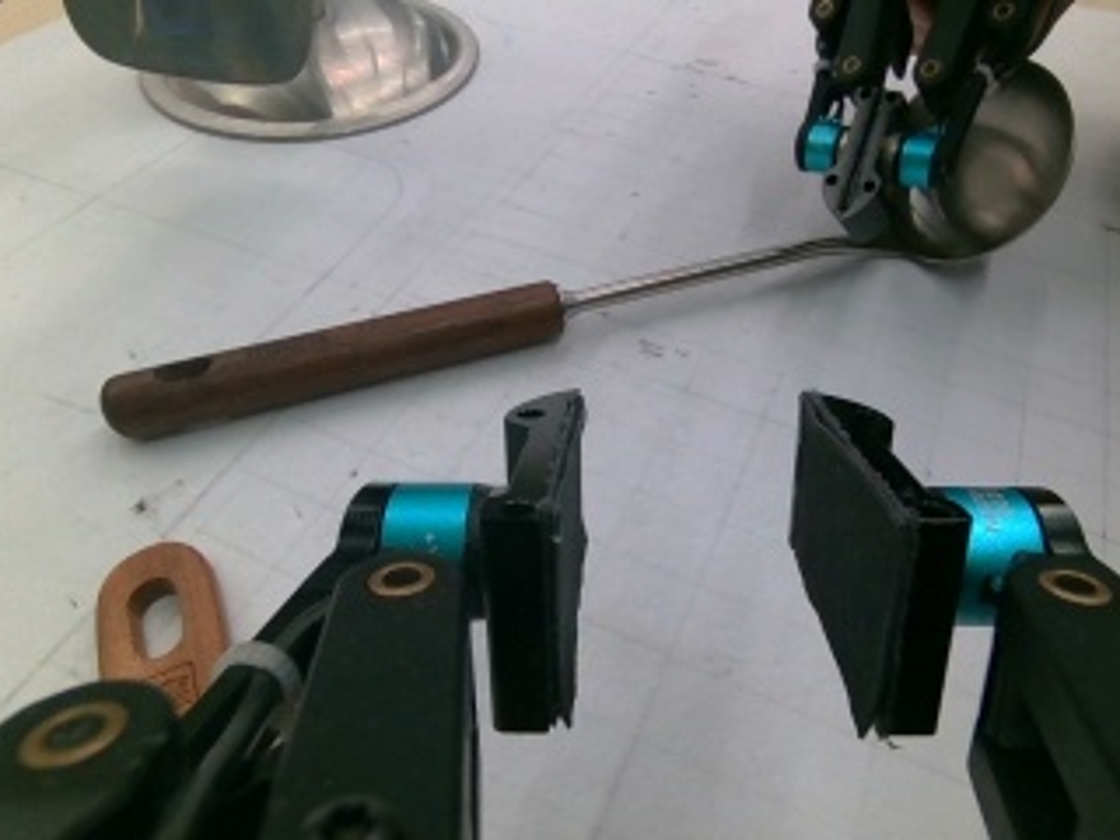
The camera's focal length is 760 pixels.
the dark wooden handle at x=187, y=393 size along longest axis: 124 millimetres
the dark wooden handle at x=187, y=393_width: 17 millimetres
